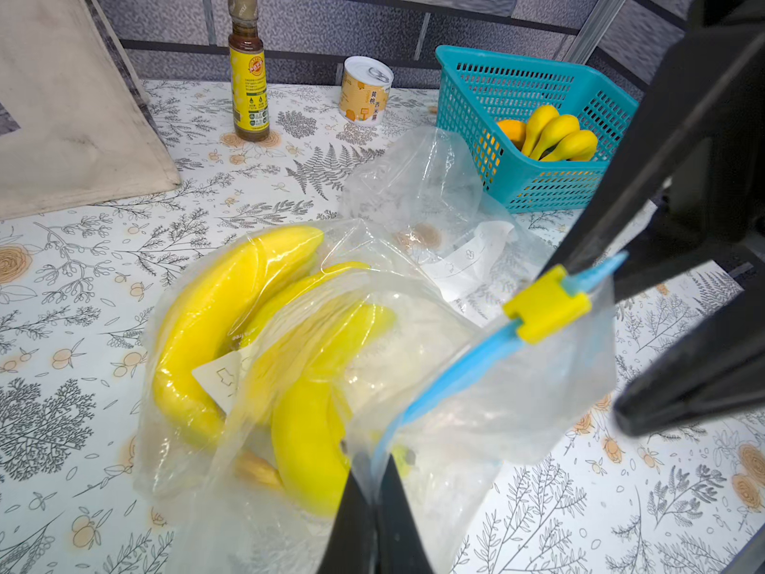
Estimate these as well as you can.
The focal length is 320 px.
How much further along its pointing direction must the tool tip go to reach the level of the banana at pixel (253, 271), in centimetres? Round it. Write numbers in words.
Thirteen centimetres
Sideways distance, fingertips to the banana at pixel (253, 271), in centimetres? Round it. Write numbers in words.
Left seven centimetres
